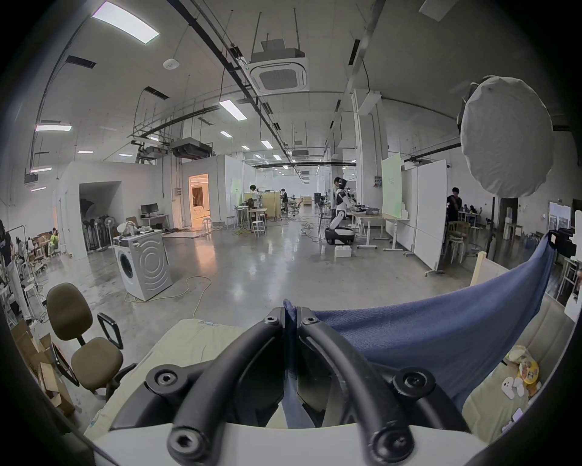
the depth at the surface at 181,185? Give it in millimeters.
~6327 mm
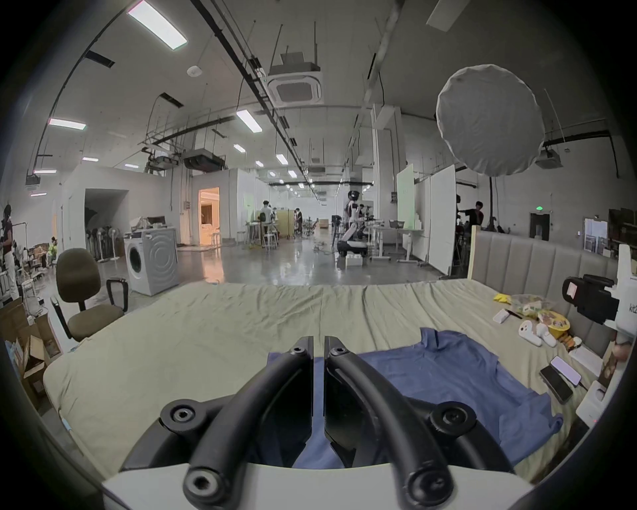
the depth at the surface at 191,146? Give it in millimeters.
~5301 mm
